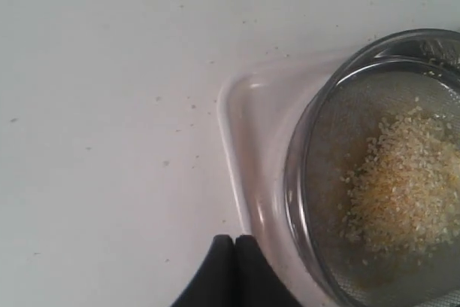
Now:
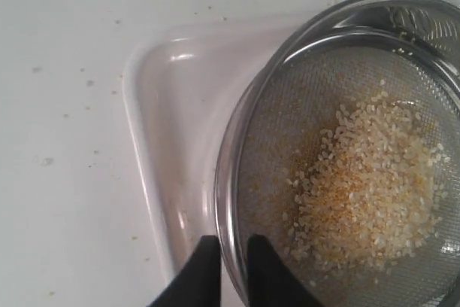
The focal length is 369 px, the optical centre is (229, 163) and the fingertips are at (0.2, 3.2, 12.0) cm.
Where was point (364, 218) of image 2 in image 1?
[405, 208]
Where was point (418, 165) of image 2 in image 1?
[451, 165]
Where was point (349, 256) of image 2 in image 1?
[394, 240]
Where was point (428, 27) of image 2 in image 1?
[455, 54]
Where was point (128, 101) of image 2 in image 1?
[221, 119]
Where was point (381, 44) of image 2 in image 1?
[413, 69]
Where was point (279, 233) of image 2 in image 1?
[335, 220]
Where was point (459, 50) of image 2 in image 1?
out of view
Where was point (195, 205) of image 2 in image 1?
[268, 197]
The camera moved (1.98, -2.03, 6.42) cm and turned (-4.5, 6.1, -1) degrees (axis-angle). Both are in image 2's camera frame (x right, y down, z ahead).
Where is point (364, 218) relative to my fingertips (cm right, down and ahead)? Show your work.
In image 1: (405, 208)
Lens distortion: small
Without the rotation = (405, 208) rotated by (4.5, -6.1, 1) degrees = (357, 180)
Parallax in y = 180 − 218 = -38 px
Pixels from centre = 180 − 163 = 17 px
Depth = (focal length × move down − pixels from centre × move ahead) / parallax = (369 × (-2.03) − 17 × 6.42) / (-38) = (-749.07 − 109.14) / (-38) = -858.21 / (-38) = 22.6 cm
Right of the camera = (x − centre x) × depth / focal length = (364 − 229) × 22.6 / 369 = 8.3 cm
Down from the camera = (y − centre y) × depth / focal length = (218 − 163) × 22.6 / 369 = 3.4 cm
From the fingertips = (right, down, depth) − fingertips = (8.3, 3.4, 22.6) − (0.2, 3.2, 12.0) = (8.1, 0.2, 10.6) cm
Between the fingers? no
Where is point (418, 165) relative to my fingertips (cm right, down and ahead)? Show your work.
In image 1: (451, 165)
Lens distortion: small
Without the rotation = (451, 165) rotated by (4.5, -6.1, 1) degrees = (401, 140)
Parallax in y = 140 − 165 = -25 px
Pixels from centre = 140 − 163 = -23 px
Depth = (focal length × move down − pixels from centre × move ahead) / parallax = (369 × (-2.03) − (-23) × 6.42) / (-25) = (-749.07 − (-147.66)) / (-25) = -601.41 / (-25) = 24.1 cm
Right of the camera = (x − centre x) × depth / focal length = (418 − 229) × 24.1 / 369 = 12.3 cm
Down from the camera = (y − centre y) × depth / focal length = (165 − 163) × 24.1 / 369 = 0.1 cm
From the fingertips = (right, down, depth) − fingertips = (12.3, 0.1, 24.1) − (0.2, 3.2, 12.0) = (12.1, -3.1, 12.1) cm
Between the fingers? no
